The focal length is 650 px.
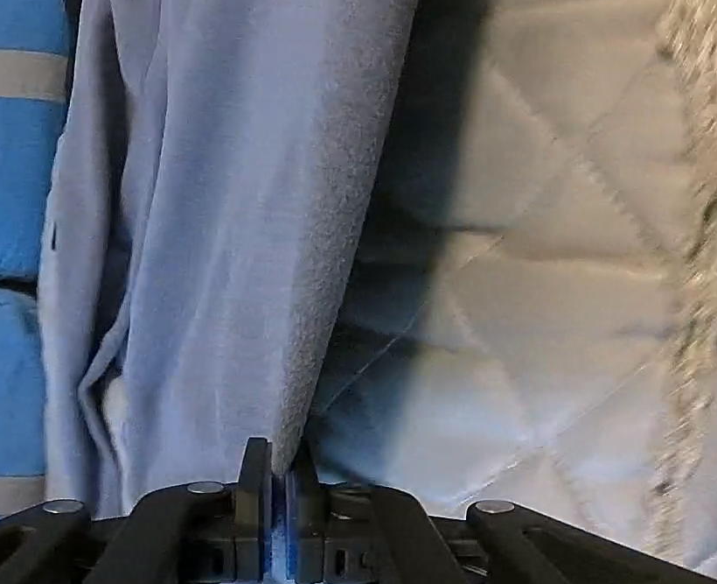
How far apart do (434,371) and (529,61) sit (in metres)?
0.074

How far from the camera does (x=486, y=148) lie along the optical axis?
5.61 inches

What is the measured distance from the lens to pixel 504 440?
0.137 metres

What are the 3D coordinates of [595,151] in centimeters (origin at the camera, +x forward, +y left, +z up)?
(12.6, -4.9, 2.9)

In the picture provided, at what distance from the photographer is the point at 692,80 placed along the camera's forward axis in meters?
0.114

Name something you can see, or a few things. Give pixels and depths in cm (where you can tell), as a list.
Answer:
- quilted white bed cover (671,173): 11.7 cm
- grey-blue fleece garment (269,68)

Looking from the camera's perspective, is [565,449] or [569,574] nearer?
[569,574]

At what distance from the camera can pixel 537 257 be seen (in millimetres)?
135

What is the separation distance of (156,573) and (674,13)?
0.136 meters

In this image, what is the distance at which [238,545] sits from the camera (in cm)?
9.9

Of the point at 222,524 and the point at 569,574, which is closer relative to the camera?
the point at 569,574

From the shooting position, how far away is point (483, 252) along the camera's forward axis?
14.4 centimetres

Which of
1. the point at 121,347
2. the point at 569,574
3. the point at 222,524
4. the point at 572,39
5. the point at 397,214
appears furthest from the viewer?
the point at 121,347

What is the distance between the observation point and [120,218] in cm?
35.3

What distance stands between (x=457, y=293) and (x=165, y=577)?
0.306 feet

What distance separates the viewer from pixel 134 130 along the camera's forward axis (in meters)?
0.337

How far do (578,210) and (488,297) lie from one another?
0.028 m

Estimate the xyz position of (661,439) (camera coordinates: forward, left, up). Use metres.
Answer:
(0.118, -0.061, -0.029)
